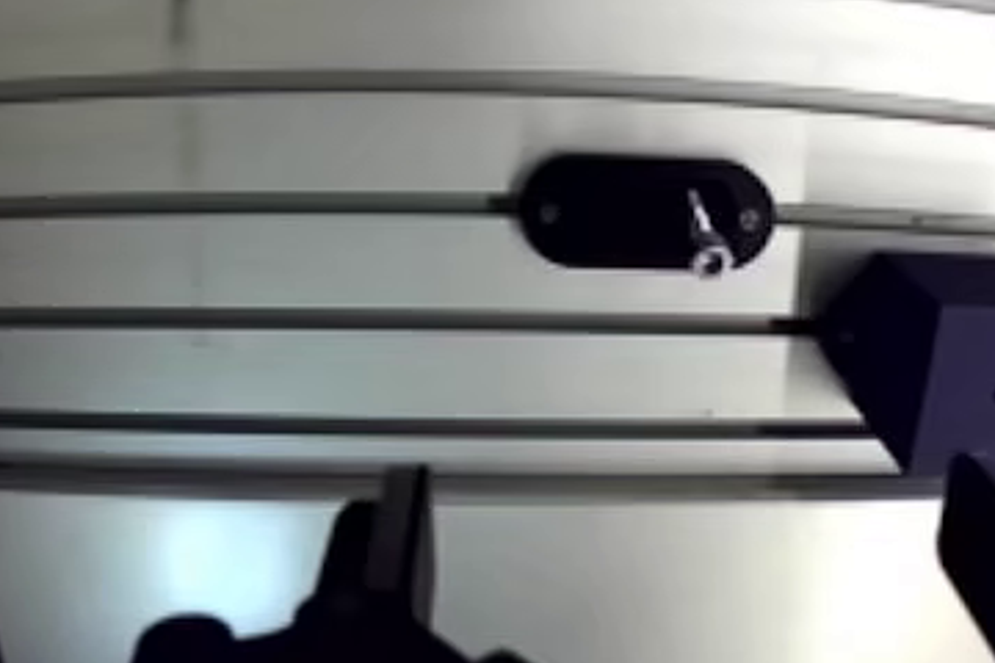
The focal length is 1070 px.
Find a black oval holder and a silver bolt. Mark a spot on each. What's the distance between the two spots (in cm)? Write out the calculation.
Black oval holder: at (648, 214), depth ≈ 41.3 cm
Silver bolt: at (708, 233), depth ≈ 39.0 cm
Difference across the image ≈ 2.2 cm
Depth difference = 41.3 − 39.0 = 2.3 cm
Straight-line distance = √(difference across the image² + depth difference²) = √(2.2² + 2.3²) = 3.2 cm
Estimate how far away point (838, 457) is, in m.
0.481
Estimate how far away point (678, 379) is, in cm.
45.9
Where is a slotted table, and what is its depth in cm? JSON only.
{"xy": [310, 142], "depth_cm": 41.1}
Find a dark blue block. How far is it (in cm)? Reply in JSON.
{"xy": [974, 354], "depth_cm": 38.4}
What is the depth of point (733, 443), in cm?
47.4
